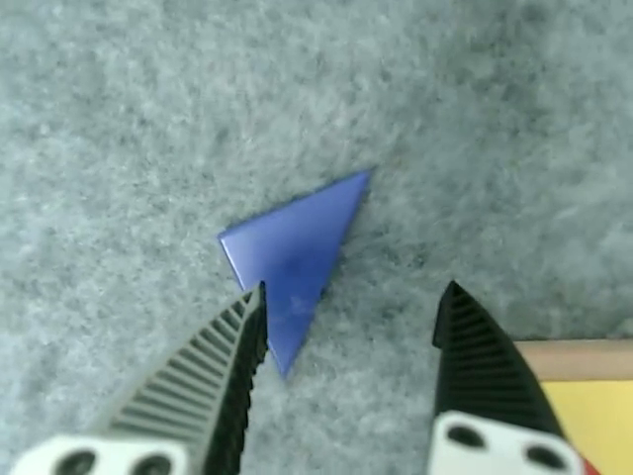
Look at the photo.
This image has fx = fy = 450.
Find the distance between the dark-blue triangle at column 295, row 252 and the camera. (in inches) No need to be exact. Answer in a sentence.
The camera is separated from the dark-blue triangle at column 295, row 252 by 5 inches.

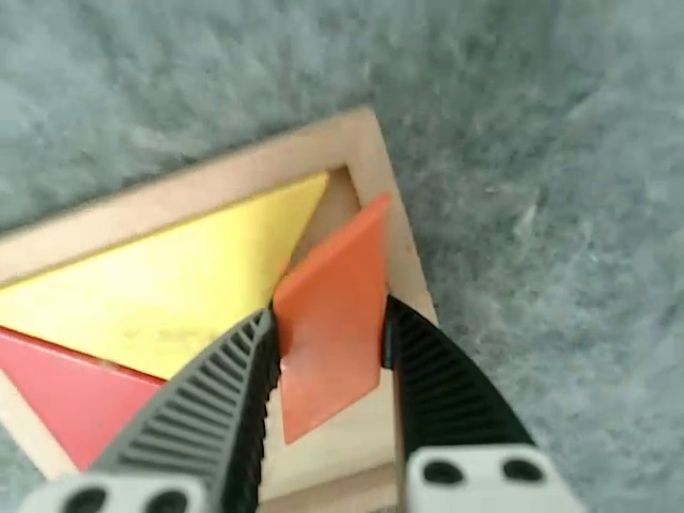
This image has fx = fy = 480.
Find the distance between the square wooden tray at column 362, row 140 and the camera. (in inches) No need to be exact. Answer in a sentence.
The camera is separated from the square wooden tray at column 362, row 140 by 5 inches.

